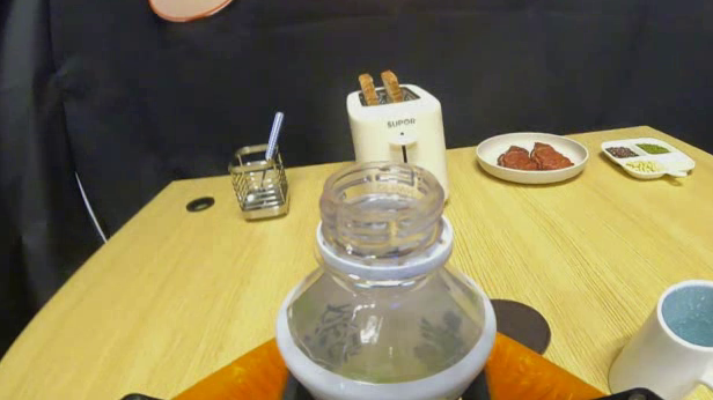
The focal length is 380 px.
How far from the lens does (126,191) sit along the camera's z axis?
0.76 metres

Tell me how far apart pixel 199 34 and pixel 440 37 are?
45.3 cm

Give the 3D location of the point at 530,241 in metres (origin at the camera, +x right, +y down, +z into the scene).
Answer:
(0.187, 0.054, 0.379)

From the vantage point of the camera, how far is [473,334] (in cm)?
9.4

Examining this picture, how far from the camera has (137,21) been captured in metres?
0.59

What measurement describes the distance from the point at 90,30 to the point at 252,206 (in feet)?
2.02

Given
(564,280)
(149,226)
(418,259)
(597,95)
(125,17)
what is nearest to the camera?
(418,259)

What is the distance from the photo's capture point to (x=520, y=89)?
0.66 m

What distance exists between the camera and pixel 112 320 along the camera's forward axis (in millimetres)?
319

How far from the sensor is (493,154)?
0.60 meters

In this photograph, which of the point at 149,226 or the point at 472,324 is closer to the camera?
the point at 472,324

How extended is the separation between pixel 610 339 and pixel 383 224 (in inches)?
11.03

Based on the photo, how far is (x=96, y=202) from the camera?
30.55 inches

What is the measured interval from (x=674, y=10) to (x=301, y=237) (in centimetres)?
99.7

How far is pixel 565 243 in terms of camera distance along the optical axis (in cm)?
36.3

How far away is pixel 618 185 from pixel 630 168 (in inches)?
2.35

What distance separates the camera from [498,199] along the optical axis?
47.1 cm

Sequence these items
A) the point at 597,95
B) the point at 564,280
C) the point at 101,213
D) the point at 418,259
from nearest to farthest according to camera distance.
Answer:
1. the point at 418,259
2. the point at 564,280
3. the point at 597,95
4. the point at 101,213

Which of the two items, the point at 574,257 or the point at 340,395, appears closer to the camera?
the point at 340,395

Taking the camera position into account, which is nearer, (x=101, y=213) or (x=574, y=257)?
(x=574, y=257)

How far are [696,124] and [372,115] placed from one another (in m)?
0.94

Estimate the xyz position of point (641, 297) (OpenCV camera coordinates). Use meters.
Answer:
(0.255, 0.111, 0.264)

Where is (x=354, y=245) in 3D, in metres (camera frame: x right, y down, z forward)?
(0.000, 0.011, 0.081)
